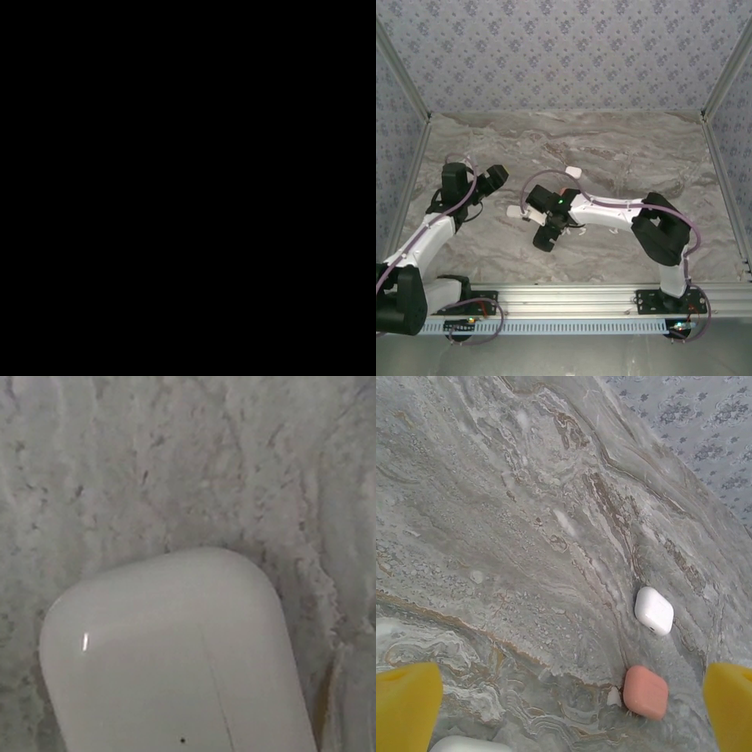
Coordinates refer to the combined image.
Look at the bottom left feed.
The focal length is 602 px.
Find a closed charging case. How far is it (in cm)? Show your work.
Location: (179, 712)
Edges: (66, 748), (300, 683)
Span in pixels = √((300 − 66)² + (748 − 683)²) = 243 px
Actual span ≈ 4.3 cm
Distance from the camera = focal length × actual span / span in pixels = 602 × 4.3 / 243 = 10.7 cm
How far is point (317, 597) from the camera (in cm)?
11.9
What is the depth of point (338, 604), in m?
0.12
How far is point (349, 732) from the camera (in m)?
0.12
